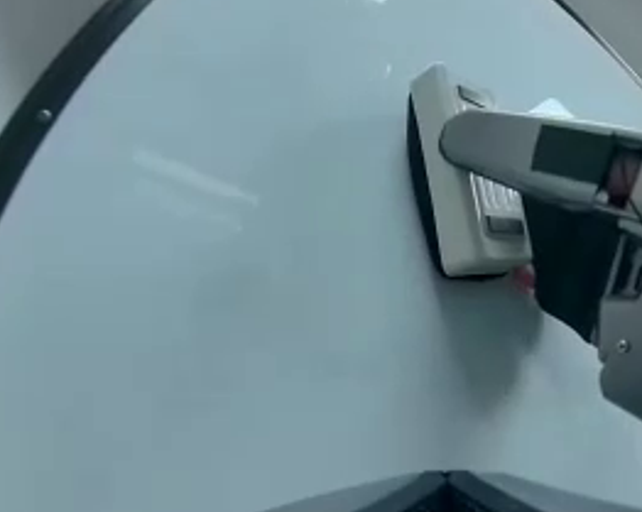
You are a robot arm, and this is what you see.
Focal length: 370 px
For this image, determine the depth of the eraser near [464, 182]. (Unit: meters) The depth is 0.161 meters.
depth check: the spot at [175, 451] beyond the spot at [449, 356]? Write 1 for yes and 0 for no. 0
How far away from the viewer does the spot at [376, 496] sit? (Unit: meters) Depth: 0.084 meters.
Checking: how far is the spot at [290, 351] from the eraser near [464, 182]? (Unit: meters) Roughly 0.109 meters.
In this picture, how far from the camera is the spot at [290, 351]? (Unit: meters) Approximately 0.157 meters.
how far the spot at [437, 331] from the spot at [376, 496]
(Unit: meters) Close to 0.110 meters.
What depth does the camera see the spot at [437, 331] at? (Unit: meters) It's roughly 0.181 meters from the lens.
